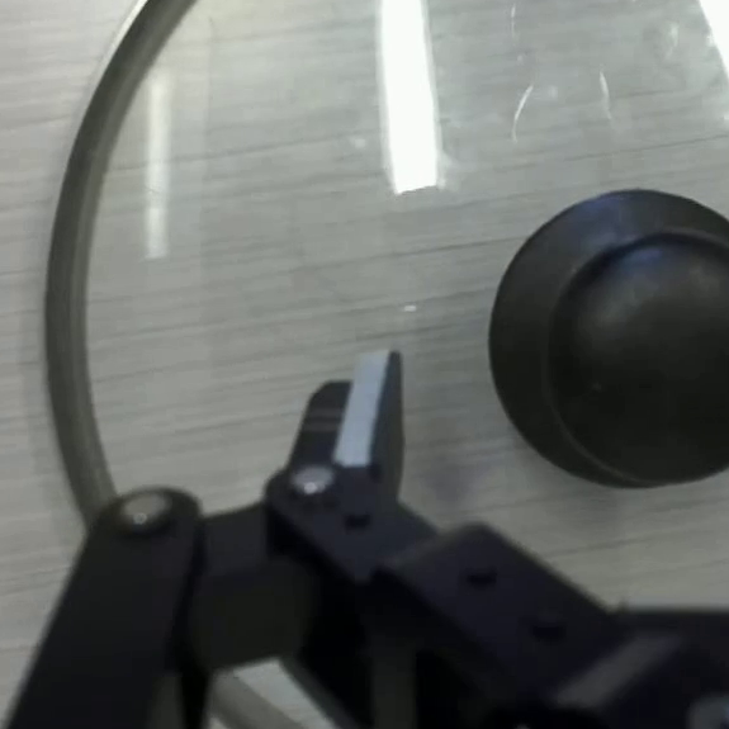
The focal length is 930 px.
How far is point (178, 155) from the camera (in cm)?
21.2
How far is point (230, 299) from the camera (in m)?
0.215
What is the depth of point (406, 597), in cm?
9.0
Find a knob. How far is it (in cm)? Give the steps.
Pixel: (666, 346)
Edges: (621, 190), (660, 485)
Size in pixels = sqrt((660 - 621)**2 + (485 - 190)**2) = 298 px
Physical size ~ 5.8 cm
Depth = focal length * physical size / size in pixels = 930 * 5.8 / 298 = 18.1 cm
